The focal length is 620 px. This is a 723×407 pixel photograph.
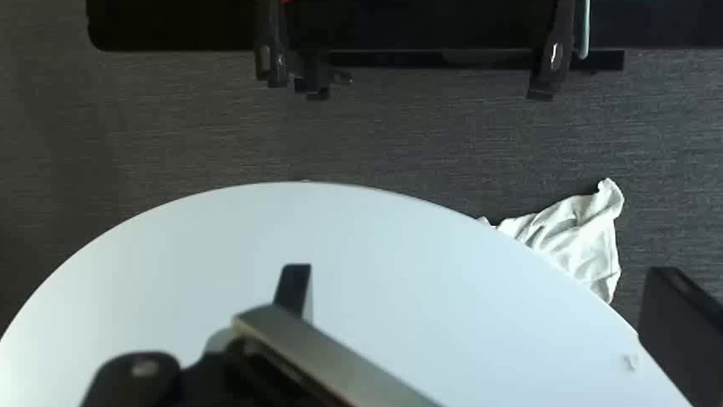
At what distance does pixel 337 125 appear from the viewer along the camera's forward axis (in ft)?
4.807

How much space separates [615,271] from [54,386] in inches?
43.34

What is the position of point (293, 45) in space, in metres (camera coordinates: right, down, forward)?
(-0.057, -0.133, 0.516)

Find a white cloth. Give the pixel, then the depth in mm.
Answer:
(571,239), 1350 mm

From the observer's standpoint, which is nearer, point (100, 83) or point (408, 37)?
point (408, 37)

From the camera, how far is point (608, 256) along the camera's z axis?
1.350 meters

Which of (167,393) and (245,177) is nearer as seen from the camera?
(167,393)

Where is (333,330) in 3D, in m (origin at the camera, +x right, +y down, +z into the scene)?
(-0.032, 0.145, 0.704)

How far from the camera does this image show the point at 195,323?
74.4 cm

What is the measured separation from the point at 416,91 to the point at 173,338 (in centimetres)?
85.3

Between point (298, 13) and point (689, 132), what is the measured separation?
107.3 cm

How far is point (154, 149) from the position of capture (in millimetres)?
1594

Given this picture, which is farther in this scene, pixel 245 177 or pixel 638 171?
pixel 245 177

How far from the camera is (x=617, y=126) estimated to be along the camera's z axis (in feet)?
4.323

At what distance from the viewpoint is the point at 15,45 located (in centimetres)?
165.4

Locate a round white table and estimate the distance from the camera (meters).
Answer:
[361, 231], 0.682 meters

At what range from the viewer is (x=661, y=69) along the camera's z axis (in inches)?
50.44

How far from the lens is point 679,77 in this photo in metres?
1.276

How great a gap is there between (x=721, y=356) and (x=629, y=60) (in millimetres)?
1307
